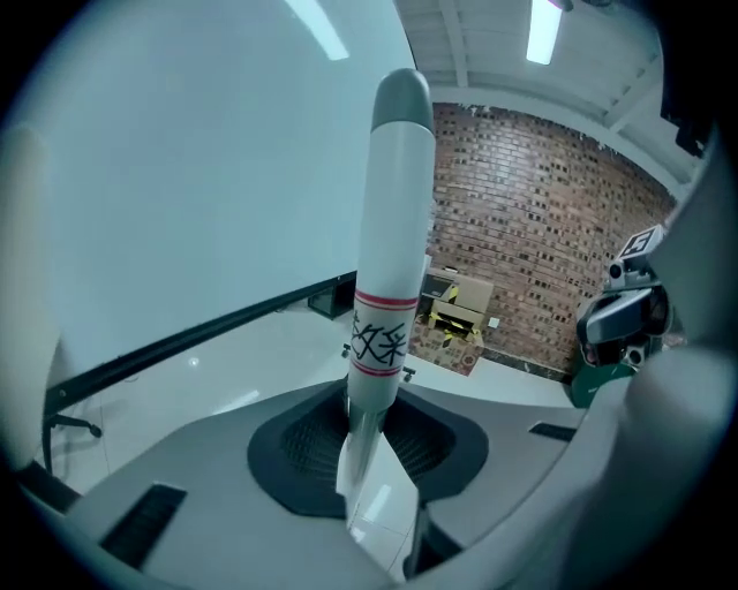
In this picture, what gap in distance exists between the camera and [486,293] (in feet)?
3.813

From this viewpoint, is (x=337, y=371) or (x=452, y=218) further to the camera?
(x=452, y=218)

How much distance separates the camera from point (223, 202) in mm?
125

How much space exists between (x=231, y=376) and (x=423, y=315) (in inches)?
60.76

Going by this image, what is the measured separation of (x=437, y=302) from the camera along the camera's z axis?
52.00 inches

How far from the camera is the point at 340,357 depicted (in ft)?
4.295

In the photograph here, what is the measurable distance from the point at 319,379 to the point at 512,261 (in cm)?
184.9

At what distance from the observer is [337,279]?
367 mm

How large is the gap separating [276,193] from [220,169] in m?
0.070

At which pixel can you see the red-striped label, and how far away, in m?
[383, 333], 0.073 m

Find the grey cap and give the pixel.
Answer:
(403,92)

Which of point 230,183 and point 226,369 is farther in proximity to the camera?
point 226,369

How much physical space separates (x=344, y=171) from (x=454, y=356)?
1.487m

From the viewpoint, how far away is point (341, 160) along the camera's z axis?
262mm

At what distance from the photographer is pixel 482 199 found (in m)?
1.284

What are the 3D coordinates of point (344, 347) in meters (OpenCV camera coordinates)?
(-0.165, 0.448, 1.318)

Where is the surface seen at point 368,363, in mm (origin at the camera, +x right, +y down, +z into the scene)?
(1, 34, 77)

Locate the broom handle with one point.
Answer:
(390,231)

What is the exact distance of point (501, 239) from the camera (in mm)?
1292

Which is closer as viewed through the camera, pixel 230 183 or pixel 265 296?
pixel 230 183
